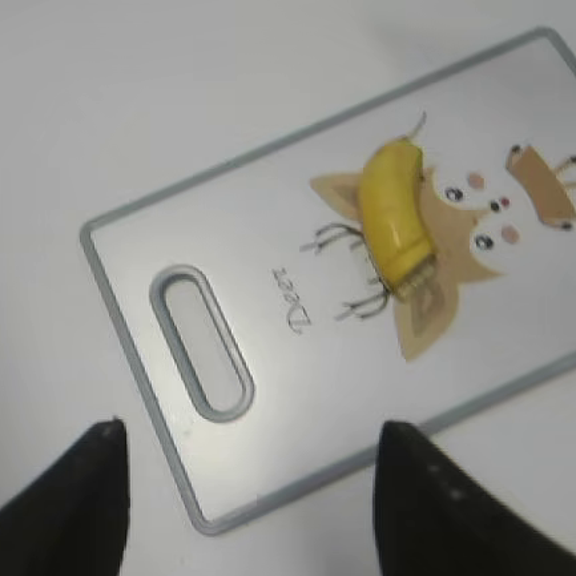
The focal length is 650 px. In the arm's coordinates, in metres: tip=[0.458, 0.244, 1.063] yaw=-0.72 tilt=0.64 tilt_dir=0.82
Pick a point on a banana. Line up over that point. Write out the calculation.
Banana: pixel (399, 244)
Going straight down, the gripper lands at: (230, 481)
Offset right in the picture ≈ 0.100 m
Offset up in the picture ≈ 0.138 m
Picture right, in the arm's axes = (cos(yaw), sin(yaw)) = (cos(-0.72), sin(-0.72)) = (0.752, -0.659)
Picture up, in the arm's axes = (-sin(yaw), cos(yaw)) = (0.659, 0.752)
Move = offset right * picture right + offset up * picture up = 0.100 * (0.752, -0.659) + 0.138 * (0.659, 0.752) = (0.166, 0.038) m
New position = tip + move = (0.458, 0.244) + (0.166, 0.038) = (0.624, 0.282) m
Distance to move = sqrt(0.166^2 + 0.038^2) = 0.170 m
Lined up before moving (within 0.02 m)? 0.170 >= 0.02, so no
